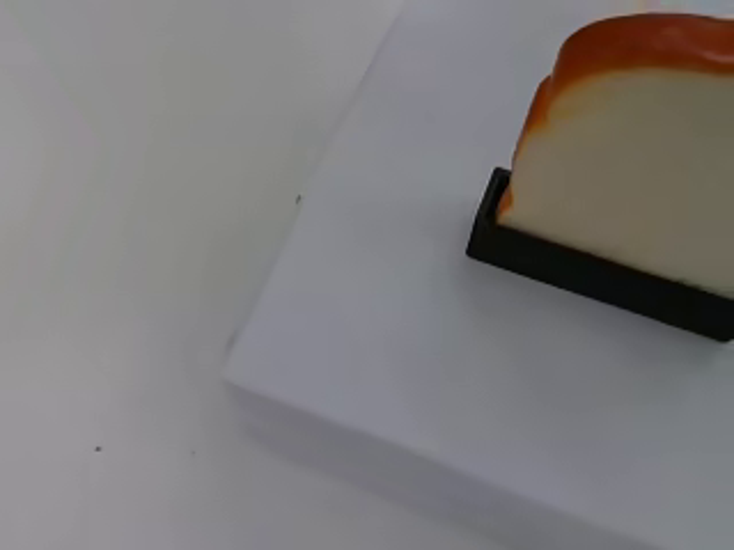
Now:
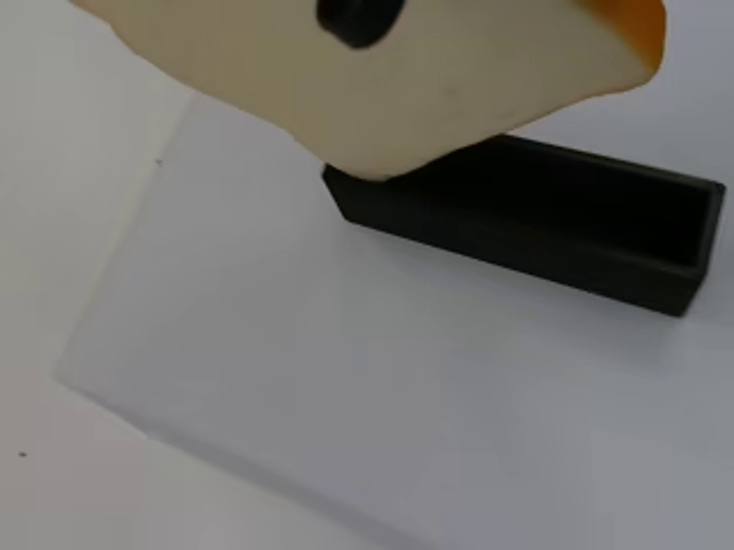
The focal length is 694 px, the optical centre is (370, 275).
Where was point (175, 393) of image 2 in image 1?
[336, 394]
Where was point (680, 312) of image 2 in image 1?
[729, 340]
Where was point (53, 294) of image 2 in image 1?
[128, 301]
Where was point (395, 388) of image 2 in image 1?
[520, 393]
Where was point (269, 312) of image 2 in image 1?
[409, 330]
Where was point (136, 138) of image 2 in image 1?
[199, 160]
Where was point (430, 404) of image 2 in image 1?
[548, 406]
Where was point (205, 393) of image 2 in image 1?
[362, 394]
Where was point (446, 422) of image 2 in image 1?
[562, 420]
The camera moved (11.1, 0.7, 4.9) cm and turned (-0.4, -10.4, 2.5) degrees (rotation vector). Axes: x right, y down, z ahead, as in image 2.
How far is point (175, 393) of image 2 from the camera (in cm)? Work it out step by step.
In image 1: (336, 394)
Lens distortion: small
Without the rotation = (336, 394) rotated by (0.4, 10.4, -2.5) degrees = (468, 389)
Disparity in x = 468 − 175 = 293 px
Pixels from centre = 468 − 370 = 98 px
Depth = (focal length × move right − pixels from centre × move ahead) / disparity = (694 × 11.1 − 98 × 4.9) / 293 = (7703.4 − 480.2) / 293 = 7223.2 / 293 = 24.7 cm
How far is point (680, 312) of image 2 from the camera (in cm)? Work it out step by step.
In image 1: (729, 340)
Lens distortion: small
Without the rotation = (729, 340) rotated by (0.4, 10.4, -2.5) degrees = (910, 322)
Disparity in x = 910 − 680 = 230 px
Pixels from centre = 910 − 370 = 540 px
Depth = (focal length × move right − pixels from centre × move ahead) / disparity = (694 × 11.1 − 540 × 4.9) / 230 = (7703.4 − 2646) / 230 = 5057.4 / 230 = 22.0 cm
